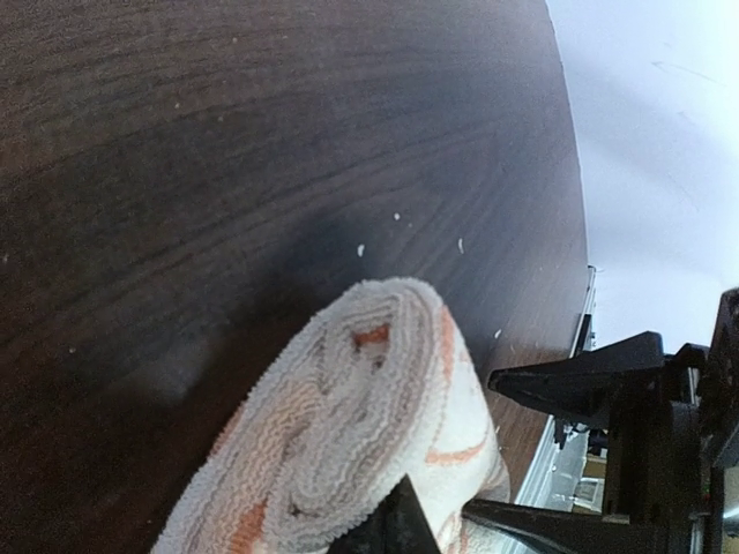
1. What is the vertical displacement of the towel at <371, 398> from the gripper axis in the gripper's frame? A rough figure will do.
Moving 0.04m up aligns it.
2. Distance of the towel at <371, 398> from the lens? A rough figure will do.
It's about 0.07m away.
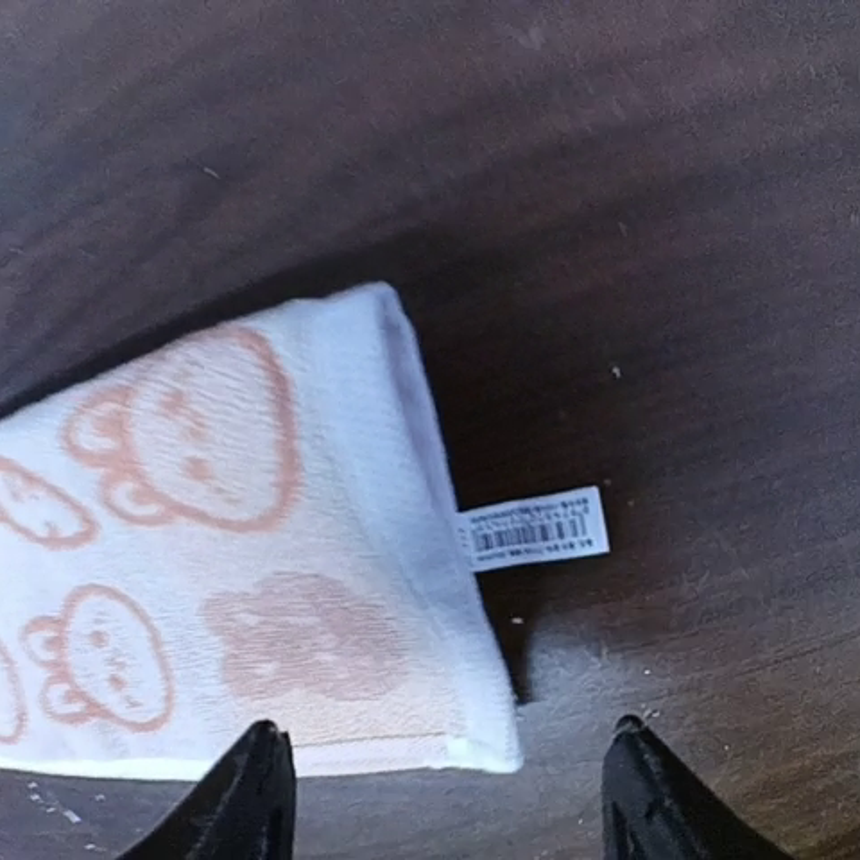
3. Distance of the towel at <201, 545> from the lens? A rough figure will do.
It's about 0.13m away.
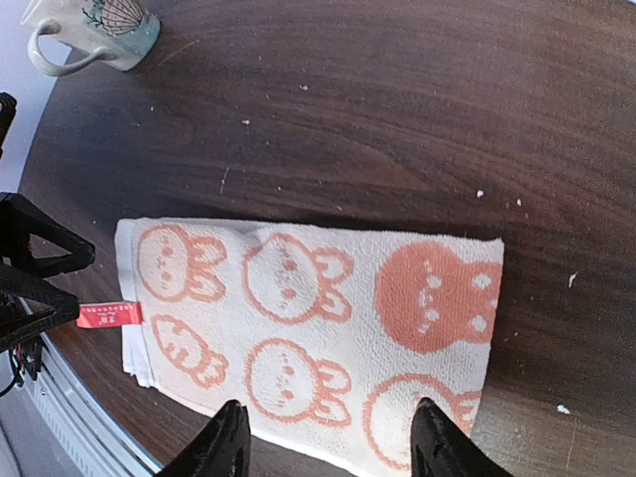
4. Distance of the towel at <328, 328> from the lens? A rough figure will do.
It's about 0.16m away.
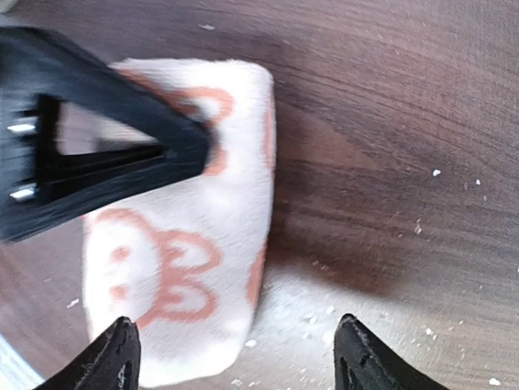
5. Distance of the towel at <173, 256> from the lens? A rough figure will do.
It's about 0.11m away.
